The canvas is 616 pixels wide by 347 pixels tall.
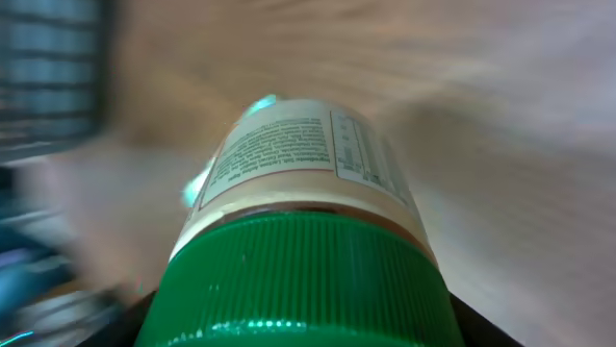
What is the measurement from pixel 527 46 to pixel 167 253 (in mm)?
408

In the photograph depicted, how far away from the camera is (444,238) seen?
0.223m

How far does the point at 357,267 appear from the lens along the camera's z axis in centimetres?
6.1

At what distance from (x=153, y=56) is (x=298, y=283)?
0.400 metres

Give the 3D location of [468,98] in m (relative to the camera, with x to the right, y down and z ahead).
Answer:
(0.098, -0.046, 0.206)

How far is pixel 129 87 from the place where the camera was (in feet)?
1.373

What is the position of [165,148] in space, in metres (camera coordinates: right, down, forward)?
(-0.164, -0.029, 0.389)

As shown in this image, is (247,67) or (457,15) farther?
(247,67)

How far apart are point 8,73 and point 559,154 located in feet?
1.646

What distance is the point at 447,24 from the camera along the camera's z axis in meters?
0.208

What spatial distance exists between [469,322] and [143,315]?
69mm

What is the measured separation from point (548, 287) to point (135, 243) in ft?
1.492

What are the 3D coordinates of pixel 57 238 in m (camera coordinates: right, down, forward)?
(-0.463, 0.119, 0.614)

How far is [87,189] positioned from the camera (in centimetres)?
51.9

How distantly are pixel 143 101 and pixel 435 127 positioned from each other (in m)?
0.341

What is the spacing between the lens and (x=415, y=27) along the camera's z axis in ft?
0.718

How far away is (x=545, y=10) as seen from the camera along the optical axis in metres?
0.180

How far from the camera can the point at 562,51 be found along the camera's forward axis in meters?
0.178

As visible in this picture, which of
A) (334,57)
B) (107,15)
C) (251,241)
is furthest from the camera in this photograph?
(107,15)

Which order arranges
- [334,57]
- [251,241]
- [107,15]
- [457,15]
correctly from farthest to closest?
[107,15] > [334,57] > [457,15] > [251,241]

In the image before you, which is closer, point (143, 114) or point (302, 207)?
point (302, 207)

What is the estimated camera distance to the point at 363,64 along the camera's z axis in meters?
0.242

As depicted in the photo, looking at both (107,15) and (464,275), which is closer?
(464,275)
